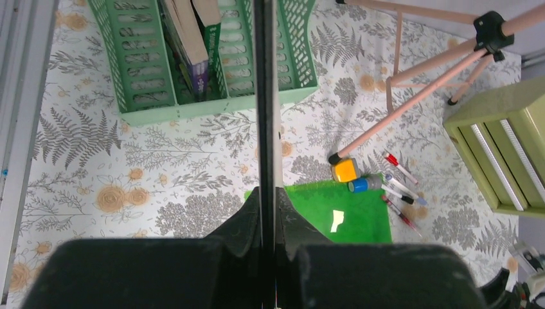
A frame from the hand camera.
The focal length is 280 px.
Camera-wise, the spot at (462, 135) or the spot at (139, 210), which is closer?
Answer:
spot at (139, 210)
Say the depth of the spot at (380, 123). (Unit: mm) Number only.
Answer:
500
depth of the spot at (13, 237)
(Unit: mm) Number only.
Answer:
420
